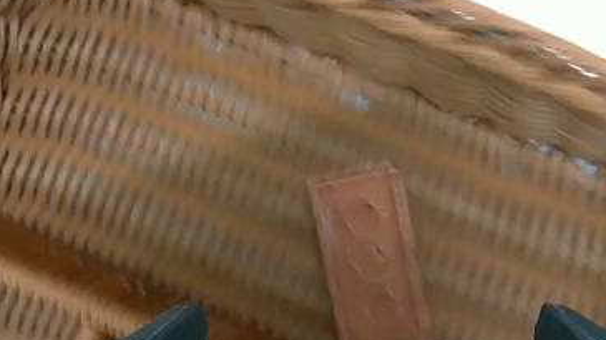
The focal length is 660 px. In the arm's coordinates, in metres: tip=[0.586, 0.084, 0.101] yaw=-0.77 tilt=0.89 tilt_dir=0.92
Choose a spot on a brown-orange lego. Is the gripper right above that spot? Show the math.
Brown-orange lego: at (369, 259)
Spot straight below the gripper: (405, 290)
Error right in the image ≈ -0.013 m
Error up in the image ≈ 0.012 m
Image right, in the arm's axes = (cos(yaw), sin(yaw)) = (cos(-0.77), sin(-0.77)) = (0.718, -0.696)
Image up, in the arm's axes = (-sin(yaw), cos(yaw)) = (0.696, 0.718)
Move = error right · image right + error up · image up = -0.013 · (0.718, -0.696) + 0.012 · (0.696, 0.718) = (-0.001, 0.018) m
Goal = tip + move = (0.586, 0.084) + (-0.001, 0.018) = (0.585, 0.102) m
Length of the move = √((-0.001)² + 0.018²) = 0.018 m
Lined up (within 0.02 m)? 0.018 < 0.02, so yes
